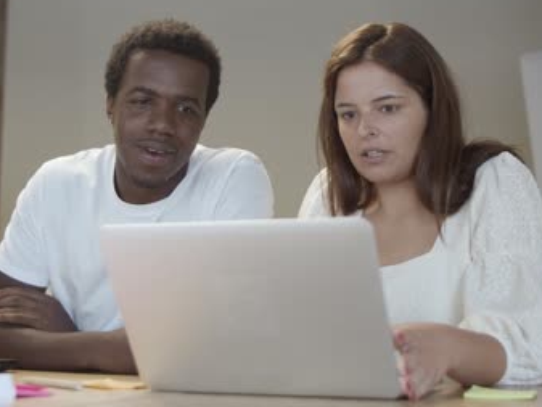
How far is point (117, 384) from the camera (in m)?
2.006
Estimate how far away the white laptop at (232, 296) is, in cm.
179.0
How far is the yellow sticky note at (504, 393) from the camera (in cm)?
186.6
